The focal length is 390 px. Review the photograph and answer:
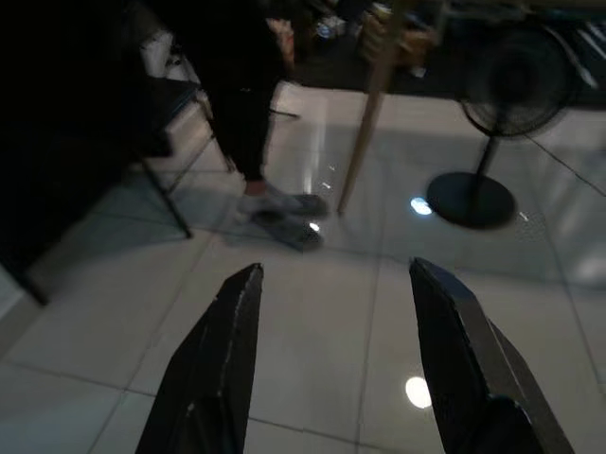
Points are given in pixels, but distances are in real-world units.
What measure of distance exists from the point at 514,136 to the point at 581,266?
413mm

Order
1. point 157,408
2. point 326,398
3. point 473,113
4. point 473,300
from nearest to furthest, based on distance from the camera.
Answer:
point 157,408, point 473,300, point 326,398, point 473,113

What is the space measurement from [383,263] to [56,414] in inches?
34.28

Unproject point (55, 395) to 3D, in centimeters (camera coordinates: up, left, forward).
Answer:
(-38.1, 57.5, 88.7)

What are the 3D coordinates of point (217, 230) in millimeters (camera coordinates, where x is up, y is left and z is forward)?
(-7, 289, 1243)

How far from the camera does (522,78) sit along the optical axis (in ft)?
3.48

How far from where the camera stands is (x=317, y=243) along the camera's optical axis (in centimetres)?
117.3

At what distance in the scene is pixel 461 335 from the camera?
7.6 centimetres

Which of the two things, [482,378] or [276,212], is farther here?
[276,212]

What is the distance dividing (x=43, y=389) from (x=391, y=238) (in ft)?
3.20

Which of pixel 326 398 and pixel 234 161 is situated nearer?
pixel 326 398

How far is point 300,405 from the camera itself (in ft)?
2.85

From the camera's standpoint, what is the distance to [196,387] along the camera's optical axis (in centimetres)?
6.7

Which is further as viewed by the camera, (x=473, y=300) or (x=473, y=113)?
(x=473, y=113)

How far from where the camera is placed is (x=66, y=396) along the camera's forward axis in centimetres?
88.6

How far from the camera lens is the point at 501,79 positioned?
3.513ft

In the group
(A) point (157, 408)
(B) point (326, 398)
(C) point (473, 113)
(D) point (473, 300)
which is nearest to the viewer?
(A) point (157, 408)

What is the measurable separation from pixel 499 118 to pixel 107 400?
1.24 metres

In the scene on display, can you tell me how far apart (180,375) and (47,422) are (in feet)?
3.38

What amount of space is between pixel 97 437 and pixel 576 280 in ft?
4.09

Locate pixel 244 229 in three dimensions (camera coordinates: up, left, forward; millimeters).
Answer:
(-4, 202, 1244)

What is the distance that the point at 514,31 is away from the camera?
3.342 ft

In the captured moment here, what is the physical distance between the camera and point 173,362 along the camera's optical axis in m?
0.08
